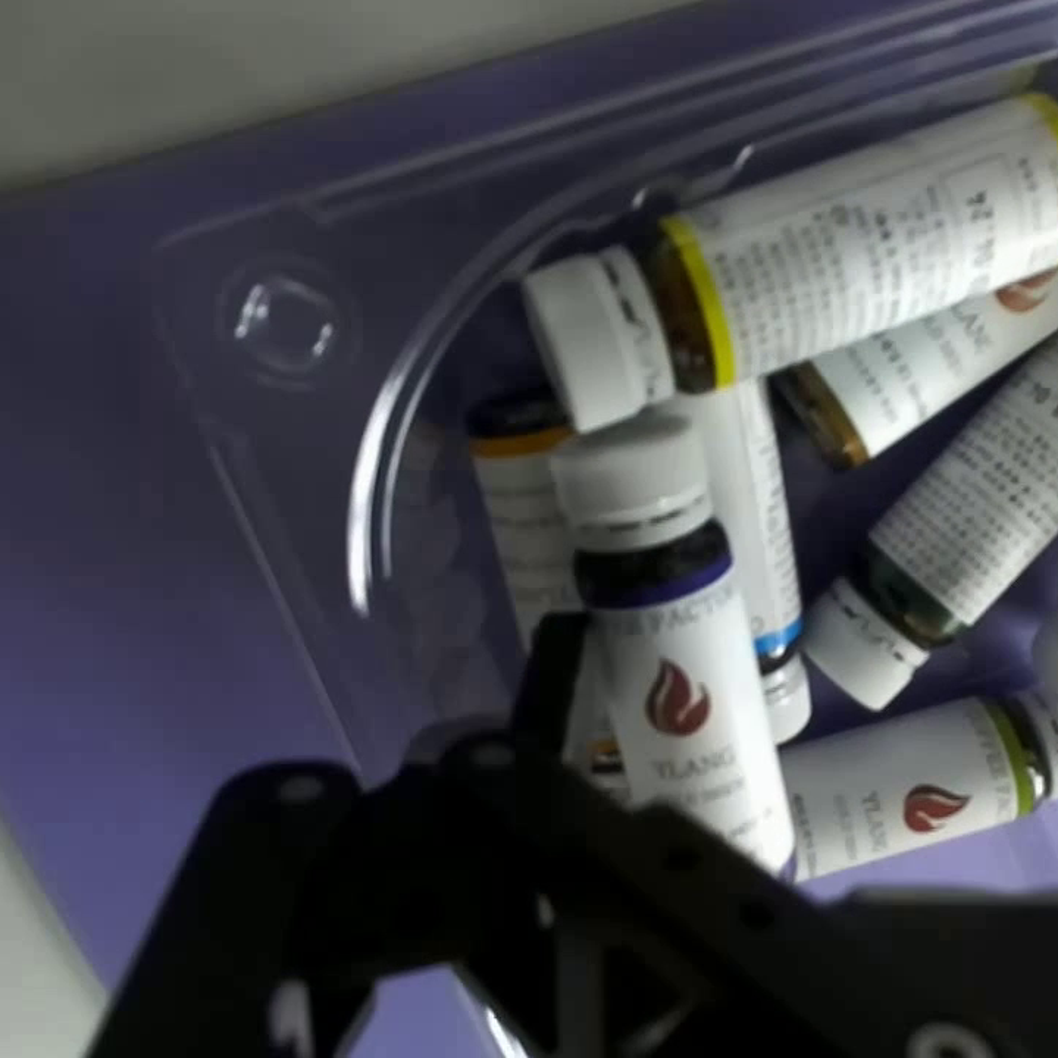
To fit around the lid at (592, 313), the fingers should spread 1.5 centimetres.
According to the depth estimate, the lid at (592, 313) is 13.2 centimetres from the camera.
